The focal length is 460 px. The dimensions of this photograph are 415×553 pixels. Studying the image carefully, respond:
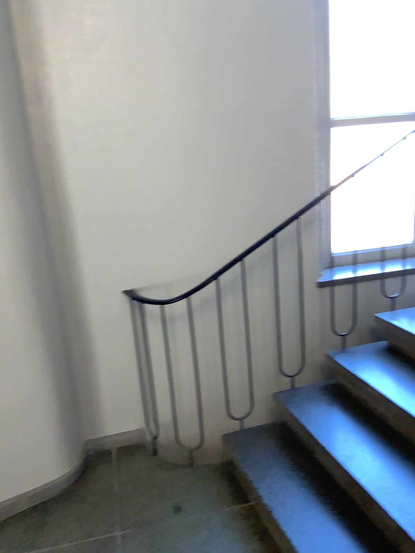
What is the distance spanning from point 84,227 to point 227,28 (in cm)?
123

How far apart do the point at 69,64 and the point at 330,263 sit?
183cm

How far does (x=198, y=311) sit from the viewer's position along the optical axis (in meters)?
2.61

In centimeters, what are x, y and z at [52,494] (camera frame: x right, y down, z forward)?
(-76, 110, 225)

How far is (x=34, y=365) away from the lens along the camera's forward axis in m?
2.19

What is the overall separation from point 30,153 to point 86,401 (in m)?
1.33

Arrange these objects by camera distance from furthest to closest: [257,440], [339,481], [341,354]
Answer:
[341,354], [257,440], [339,481]

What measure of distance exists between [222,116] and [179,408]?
5.45 ft

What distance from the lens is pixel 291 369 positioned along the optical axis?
281cm

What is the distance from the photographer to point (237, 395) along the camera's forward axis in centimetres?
278

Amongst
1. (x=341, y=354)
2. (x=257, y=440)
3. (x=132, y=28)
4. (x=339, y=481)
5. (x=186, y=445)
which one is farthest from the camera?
(x=186, y=445)

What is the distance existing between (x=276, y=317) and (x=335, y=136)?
3.83 ft

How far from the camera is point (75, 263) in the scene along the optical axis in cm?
236

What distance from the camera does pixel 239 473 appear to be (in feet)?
7.02

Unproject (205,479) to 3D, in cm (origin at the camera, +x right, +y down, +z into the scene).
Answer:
(-1, 104, 230)

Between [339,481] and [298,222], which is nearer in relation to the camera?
[339,481]

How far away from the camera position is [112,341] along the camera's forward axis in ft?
8.30

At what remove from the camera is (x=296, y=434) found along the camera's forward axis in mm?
2141

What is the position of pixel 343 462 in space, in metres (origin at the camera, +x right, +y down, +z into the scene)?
(0.56, 0.78, 1.88)

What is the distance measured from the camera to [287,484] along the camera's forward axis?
78.9 inches

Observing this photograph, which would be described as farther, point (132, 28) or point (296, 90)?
point (296, 90)

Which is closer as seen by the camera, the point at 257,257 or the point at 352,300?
the point at 257,257

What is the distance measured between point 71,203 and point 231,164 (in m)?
0.86
